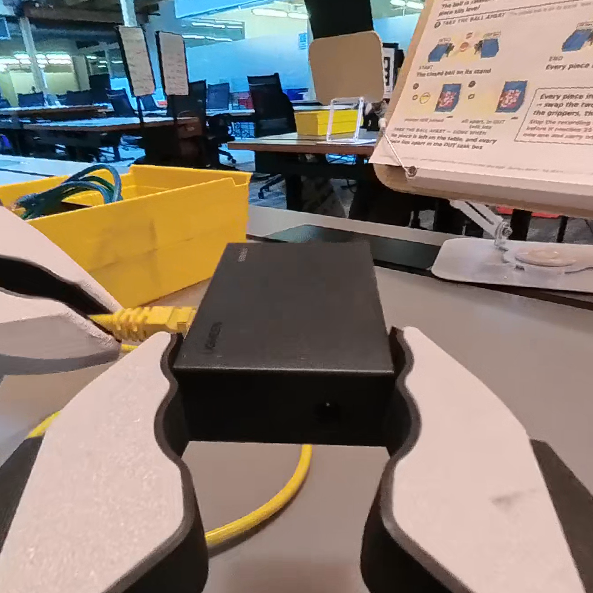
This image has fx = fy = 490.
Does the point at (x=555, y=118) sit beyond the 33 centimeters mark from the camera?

Yes.

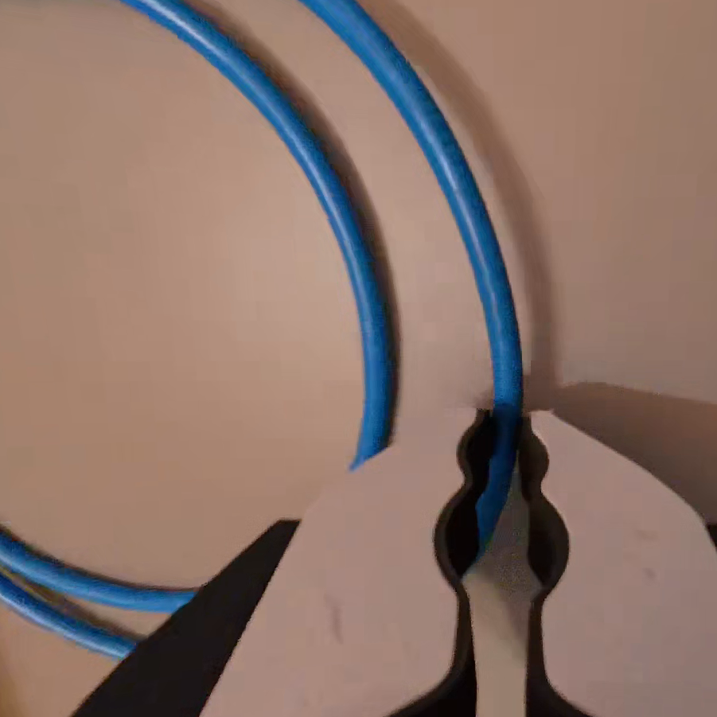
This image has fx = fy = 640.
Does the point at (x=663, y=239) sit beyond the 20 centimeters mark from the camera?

No.

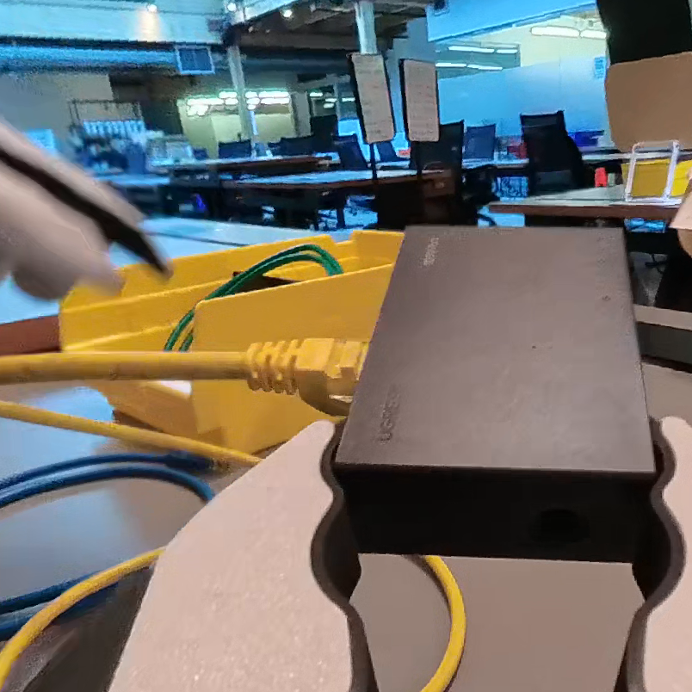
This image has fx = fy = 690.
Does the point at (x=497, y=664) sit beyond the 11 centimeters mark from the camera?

Yes.

